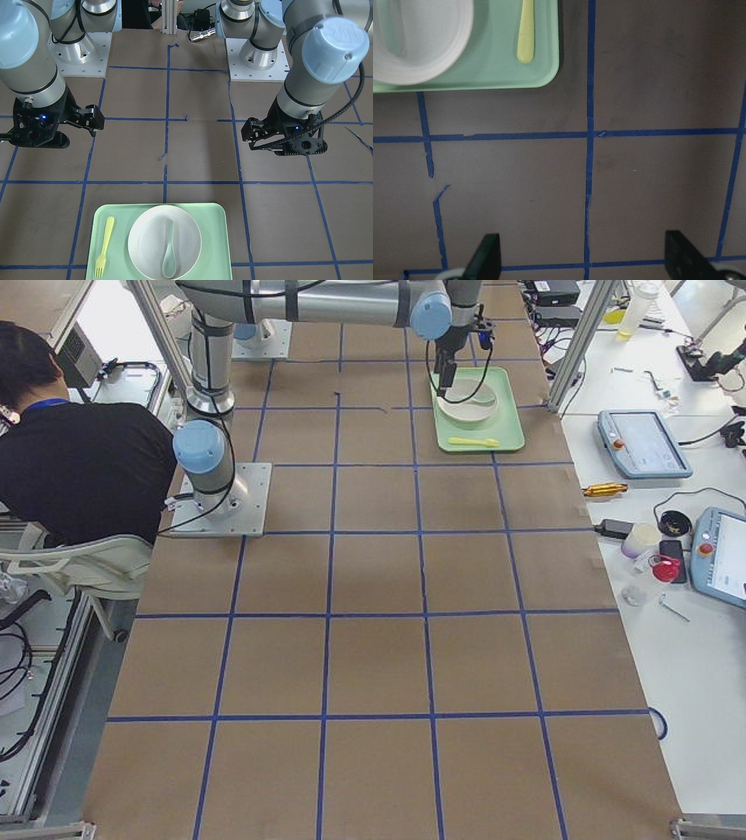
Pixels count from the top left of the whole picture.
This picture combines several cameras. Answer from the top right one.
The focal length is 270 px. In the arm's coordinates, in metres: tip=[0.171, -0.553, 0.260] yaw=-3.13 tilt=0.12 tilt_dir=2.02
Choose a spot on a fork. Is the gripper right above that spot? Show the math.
Fork: pixel (527, 31)
Where the gripper would land: (561, 144)
Error right in the picture ~ -0.043 m
Error up in the picture ~ 0.158 m
Picture right, in the arm's axes = (cos(yaw), sin(yaw)) = (cos(-3.13), sin(-3.13)) = (-1.000, -0.012)
Picture up, in the arm's axes = (-sin(yaw), cos(yaw)) = (0.012, -1.000)
Move = error right * picture right + error up * picture up = -0.043 * (-1.000, -0.012) + 0.158 * (0.012, -1.000) = (0.045, -0.157) m
New position = tip + move = (0.171, -0.553) + (0.045, -0.157) = (0.216, -0.710) m
Distance to move = sqrt(0.045**2 + (-0.157)**2) = 0.163 m
Lined up (within 0.02 m)? 0.163 >= 0.02, so no
